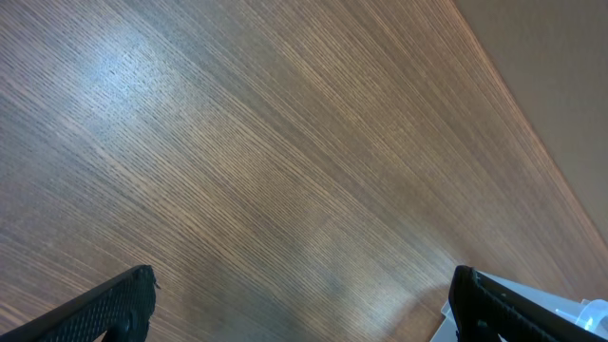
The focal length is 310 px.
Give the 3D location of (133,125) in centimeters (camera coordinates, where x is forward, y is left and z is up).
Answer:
(25.2, 14.2, 3.8)

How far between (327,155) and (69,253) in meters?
0.236

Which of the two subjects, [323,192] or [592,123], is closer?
[323,192]

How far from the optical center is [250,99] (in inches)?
11.19

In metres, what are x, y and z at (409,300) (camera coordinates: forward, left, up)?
(0.363, -0.123, -0.152)

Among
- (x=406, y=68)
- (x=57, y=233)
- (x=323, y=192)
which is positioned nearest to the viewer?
(x=57, y=233)

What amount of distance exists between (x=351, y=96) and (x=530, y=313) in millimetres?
277

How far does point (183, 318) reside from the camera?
0.276 m

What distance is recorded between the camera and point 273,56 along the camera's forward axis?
28.9 centimetres

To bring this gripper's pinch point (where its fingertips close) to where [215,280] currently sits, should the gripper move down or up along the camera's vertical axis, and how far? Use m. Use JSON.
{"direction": "down", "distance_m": 0.067}

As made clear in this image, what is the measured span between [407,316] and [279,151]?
0.248 meters

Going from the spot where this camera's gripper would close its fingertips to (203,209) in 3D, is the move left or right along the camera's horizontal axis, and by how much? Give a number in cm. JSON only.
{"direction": "left", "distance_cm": 9.0}

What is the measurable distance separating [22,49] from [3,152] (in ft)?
0.251

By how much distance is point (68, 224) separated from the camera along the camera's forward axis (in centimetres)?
24.1

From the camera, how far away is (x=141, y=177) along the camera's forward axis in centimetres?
25.7

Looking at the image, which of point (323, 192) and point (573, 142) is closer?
point (323, 192)

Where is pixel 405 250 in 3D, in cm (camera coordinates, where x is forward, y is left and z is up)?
(35.6, -11.5, -9.1)

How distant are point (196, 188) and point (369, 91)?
199 millimetres

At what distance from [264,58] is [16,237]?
0.243 metres

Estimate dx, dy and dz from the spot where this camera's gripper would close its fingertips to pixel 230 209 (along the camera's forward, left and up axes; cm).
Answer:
(18.9, 6.8, -0.1)

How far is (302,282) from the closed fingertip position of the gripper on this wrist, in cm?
23.2

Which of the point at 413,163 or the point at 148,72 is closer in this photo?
the point at 148,72

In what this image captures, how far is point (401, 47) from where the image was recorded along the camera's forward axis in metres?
0.337

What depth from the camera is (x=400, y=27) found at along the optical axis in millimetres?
335

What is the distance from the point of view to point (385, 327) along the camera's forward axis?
353 mm

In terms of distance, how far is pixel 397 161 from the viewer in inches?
13.57

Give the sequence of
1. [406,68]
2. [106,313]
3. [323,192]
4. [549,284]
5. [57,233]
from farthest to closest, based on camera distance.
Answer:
1. [549,284]
2. [406,68]
3. [323,192]
4. [57,233]
5. [106,313]
